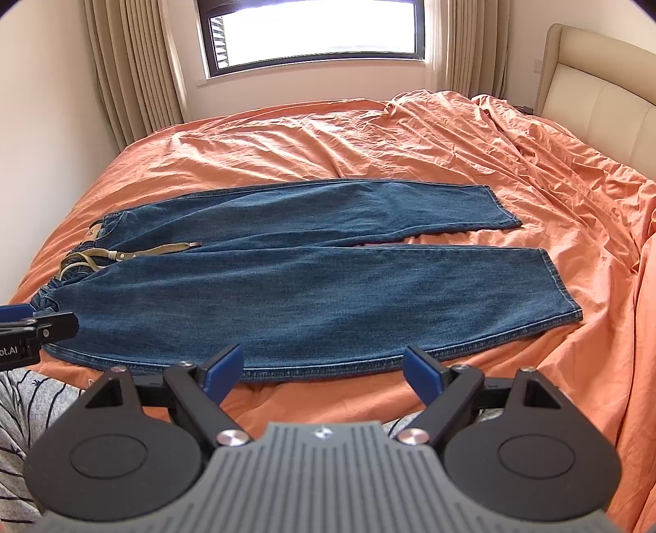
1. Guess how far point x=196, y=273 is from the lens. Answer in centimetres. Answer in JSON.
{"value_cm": 43.6}
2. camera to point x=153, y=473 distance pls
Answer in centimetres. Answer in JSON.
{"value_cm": 4.2}
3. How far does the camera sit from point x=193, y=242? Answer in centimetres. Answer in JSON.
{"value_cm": 51.9}
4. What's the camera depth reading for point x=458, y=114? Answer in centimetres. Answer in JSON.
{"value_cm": 85.2}
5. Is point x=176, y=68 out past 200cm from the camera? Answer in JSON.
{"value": false}
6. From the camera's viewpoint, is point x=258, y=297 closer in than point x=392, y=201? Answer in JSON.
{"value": true}
